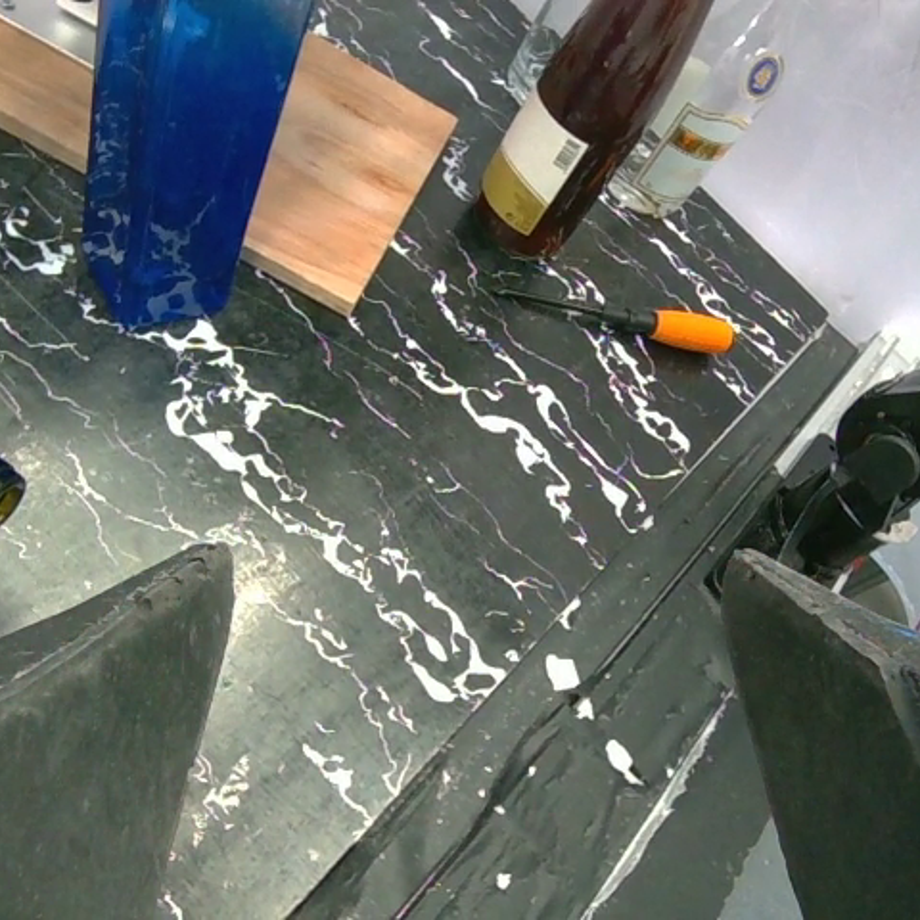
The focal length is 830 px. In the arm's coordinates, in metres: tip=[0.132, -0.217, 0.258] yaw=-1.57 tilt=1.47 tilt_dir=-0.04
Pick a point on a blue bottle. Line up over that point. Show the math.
Blue bottle: pixel (194, 56)
Spot straight below the gripper: (220, 813)
Offset right in the image ≈ -0.082 m
Offset up in the image ≈ 0.229 m
Image right, in the arm's axes = (cos(yaw), sin(yaw)) = (cos(-1.57), sin(-1.57)) = (0.001, -1.000)
Image up, in the arm's axes = (-sin(yaw), cos(yaw)) = (1.000, 0.001)
Move = offset right × image right + offset up × image up = -0.082 × (0.001, -1.000) + 0.229 × (1.000, 0.001) = (0.229, 0.082) m
Goal = tip + move = (0.132, -0.217) + (0.229, 0.082) = (0.361, -0.135) m
Distance to move = √(0.229² + 0.082²) = 0.243 m
Lined up before moving (within 0.02 m)? 0.243 ≥ 0.02, so no
